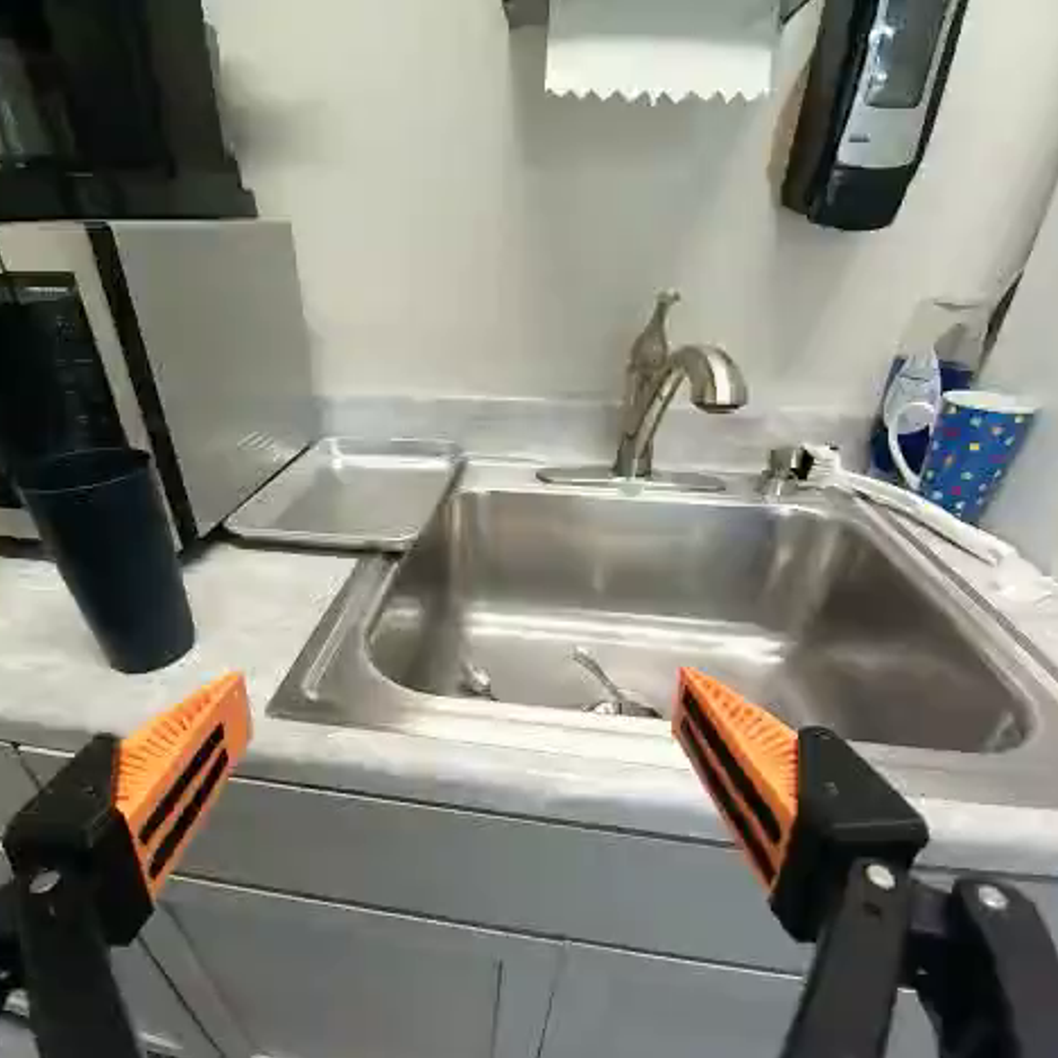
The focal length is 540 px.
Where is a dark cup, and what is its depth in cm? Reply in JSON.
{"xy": [91, 500], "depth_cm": 35.8}
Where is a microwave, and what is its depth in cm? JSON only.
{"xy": [46, 337], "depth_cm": 44.2}
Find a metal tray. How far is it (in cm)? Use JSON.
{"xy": [353, 493], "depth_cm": 74.6}
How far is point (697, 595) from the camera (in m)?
0.768
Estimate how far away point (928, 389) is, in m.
0.655
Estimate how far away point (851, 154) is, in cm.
55.5
